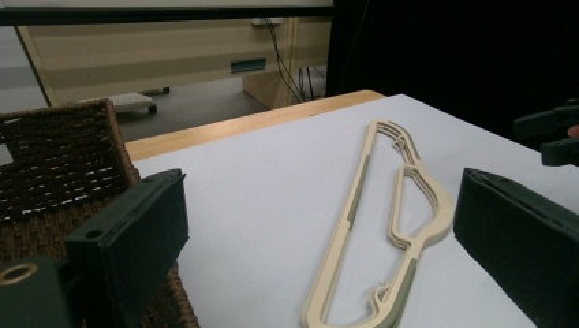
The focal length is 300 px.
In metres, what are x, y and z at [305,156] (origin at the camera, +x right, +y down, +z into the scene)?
(0.024, -0.012, 0.466)

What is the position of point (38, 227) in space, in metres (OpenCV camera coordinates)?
(-0.263, 0.066, 0.307)

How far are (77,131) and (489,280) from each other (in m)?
0.451

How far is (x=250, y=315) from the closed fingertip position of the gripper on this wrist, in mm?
189

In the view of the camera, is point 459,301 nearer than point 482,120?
Yes

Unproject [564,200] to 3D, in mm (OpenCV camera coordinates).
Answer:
(387, 51, 415)

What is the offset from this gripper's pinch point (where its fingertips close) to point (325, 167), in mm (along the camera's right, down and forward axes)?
(44, -3, 330)

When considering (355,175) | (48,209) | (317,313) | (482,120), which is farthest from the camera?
(482,120)

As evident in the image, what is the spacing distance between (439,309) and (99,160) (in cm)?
38.3

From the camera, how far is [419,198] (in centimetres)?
39.9

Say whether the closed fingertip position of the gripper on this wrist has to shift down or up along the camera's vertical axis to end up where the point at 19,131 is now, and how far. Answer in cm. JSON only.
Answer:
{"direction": "up", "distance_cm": 3.8}

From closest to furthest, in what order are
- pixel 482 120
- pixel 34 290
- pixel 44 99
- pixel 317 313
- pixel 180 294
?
pixel 34 290 → pixel 180 294 → pixel 317 313 → pixel 482 120 → pixel 44 99

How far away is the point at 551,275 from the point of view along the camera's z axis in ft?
0.208

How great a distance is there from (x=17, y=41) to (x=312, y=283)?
1.333 m

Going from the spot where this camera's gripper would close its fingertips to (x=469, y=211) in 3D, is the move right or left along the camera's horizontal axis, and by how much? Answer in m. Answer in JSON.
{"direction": "right", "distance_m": 0.043}

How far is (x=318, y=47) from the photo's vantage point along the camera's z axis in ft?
5.818

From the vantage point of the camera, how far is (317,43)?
1753 mm

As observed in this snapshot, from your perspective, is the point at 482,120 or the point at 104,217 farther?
the point at 482,120

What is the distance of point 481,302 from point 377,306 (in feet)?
0.341

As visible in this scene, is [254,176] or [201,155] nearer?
[254,176]

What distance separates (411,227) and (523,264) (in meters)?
0.301

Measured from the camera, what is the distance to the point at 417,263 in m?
0.309

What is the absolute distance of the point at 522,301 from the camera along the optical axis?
71mm

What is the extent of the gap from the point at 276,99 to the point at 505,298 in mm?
1755

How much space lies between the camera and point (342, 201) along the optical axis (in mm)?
383

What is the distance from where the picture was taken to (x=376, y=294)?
0.270m

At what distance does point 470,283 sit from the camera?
29.4cm
